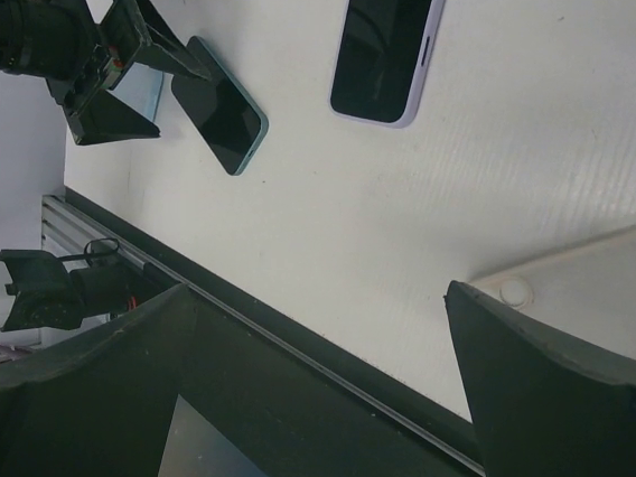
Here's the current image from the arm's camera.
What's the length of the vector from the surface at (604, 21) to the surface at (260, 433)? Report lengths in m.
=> Around 0.424m, point to point.
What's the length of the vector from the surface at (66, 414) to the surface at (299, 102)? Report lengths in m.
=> Around 0.332m, point to point.
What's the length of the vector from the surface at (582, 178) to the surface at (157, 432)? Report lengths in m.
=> Around 0.245m, point to point.
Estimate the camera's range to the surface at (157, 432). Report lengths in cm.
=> 11.5cm.
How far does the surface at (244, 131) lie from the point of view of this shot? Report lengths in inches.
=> About 16.1in.
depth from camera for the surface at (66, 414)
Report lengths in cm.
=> About 7.6cm from the camera.
